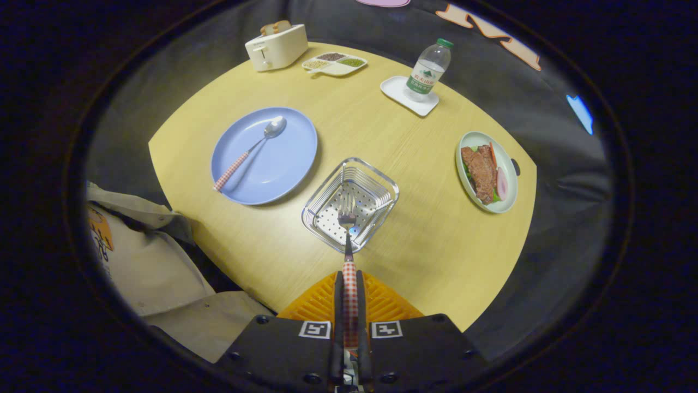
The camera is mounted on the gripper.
(1) does the camera sit more than 60 cm from the round blue plate at <294, 158>
Reply YES or NO.
Solution: NO.
(2) Of the spot at pixel <275, 280> and the spot at pixel <338, 120>, which is a longer way from the camera?
Solution: spot at pixel <338, 120>
(3) distance camera the spot at pixel <392, 114>
[cm]
Solution: 34.1
(4) Is distance camera to the spot at pixel <369, 146> smaller than 42 cm? Reply YES or NO.
Solution: YES.
(5) How much distance lies between the spot at pixel <369, 146> and the round blue plate at <294, 158>, point to point? [cm]
Solution: 14.3
(6) How far from the camera would you say the spot at pixel <242, 103> is? [cm]
Solution: 32.5
